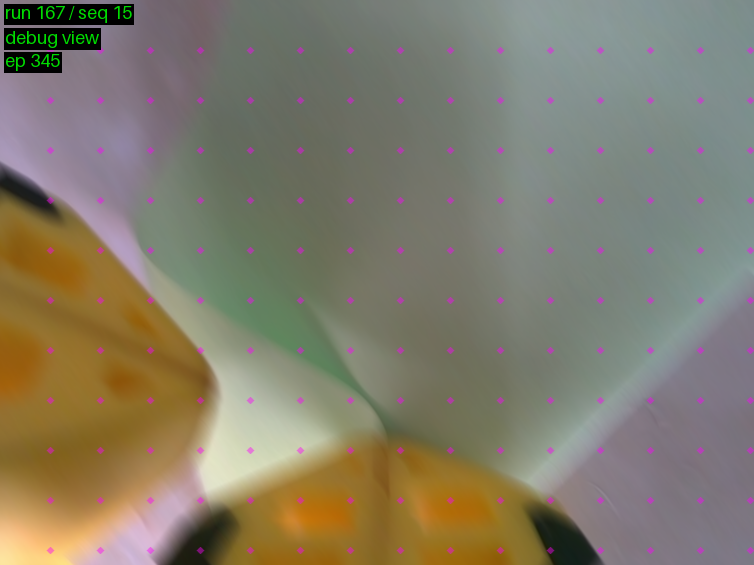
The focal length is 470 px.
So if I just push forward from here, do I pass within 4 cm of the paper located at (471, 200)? no
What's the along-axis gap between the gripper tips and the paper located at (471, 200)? The paper located at (471, 200) is 0.6 cm ahead.
